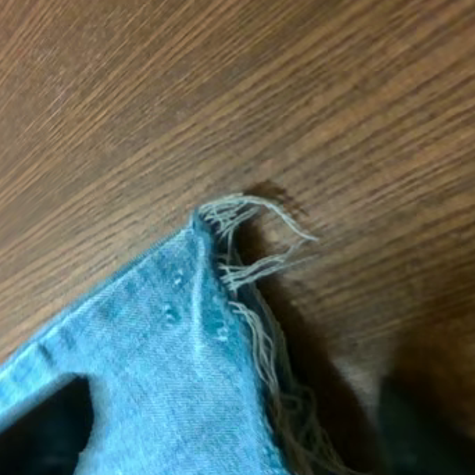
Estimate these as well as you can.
Q1. Does the extended centerline of the gripper come within 12 millimetres of the blue cloth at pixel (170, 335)? (yes/no)
A1. no

Q2. how much further does the gripper need to advance to be level with the blue cloth
A2. That'd be 36 millimetres.

